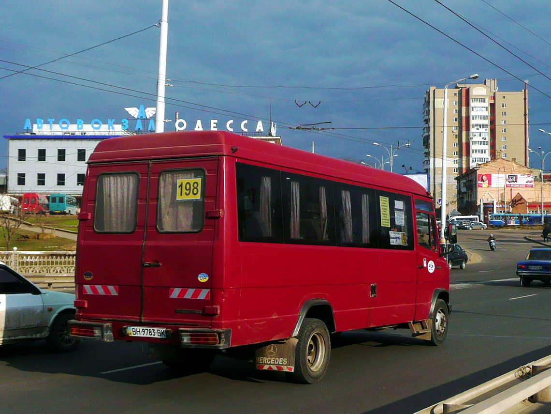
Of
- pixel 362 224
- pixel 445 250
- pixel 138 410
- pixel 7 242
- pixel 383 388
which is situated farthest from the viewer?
pixel 7 242

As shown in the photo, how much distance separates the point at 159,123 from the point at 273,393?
12581 mm

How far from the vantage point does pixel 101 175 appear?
774 cm

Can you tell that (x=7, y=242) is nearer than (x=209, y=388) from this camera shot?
No

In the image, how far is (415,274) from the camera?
34.0ft

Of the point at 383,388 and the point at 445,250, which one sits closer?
the point at 383,388

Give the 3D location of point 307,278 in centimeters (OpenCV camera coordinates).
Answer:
(38, 85, 773)

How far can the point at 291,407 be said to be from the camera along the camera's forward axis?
666cm

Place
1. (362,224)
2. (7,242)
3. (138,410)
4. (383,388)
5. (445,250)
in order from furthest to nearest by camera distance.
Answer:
(7,242) → (445,250) → (362,224) → (383,388) → (138,410)

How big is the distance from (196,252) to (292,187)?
1607mm

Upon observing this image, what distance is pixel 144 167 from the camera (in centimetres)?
741

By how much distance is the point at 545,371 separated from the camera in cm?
704

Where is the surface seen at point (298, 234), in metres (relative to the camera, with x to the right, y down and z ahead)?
(0.28, 0.33, 7.76)

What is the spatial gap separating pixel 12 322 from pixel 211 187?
4.54m

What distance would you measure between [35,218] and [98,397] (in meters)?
42.5

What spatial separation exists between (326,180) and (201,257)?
94.0 inches

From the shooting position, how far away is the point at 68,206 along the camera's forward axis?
78188mm

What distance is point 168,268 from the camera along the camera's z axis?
6.96 metres

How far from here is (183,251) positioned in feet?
22.6

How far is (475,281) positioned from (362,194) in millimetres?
22086

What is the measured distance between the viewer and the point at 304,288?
7.71 m

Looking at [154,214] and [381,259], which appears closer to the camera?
[154,214]

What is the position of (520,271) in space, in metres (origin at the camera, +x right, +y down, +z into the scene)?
(9.89, 2.59, 25.97)
